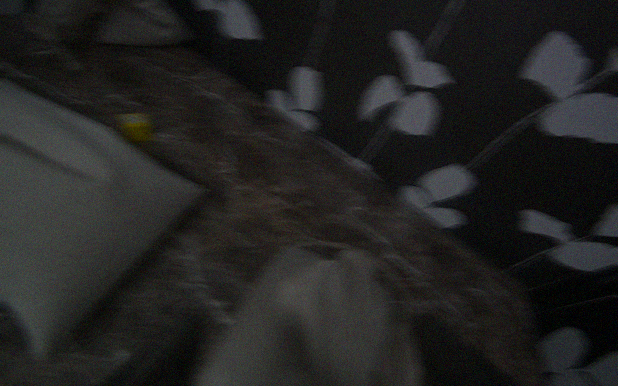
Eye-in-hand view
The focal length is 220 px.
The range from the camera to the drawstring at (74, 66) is 39 centimeters.
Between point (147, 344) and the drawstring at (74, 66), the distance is 48 centimeters.
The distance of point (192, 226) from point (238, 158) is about 15 centimeters.
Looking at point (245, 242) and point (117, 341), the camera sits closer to point (117, 341).
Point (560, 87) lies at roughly 31 centimeters from the camera.
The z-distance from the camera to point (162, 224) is 24 centimeters.
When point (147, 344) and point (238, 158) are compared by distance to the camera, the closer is point (147, 344).
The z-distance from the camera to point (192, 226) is 29 centimeters.
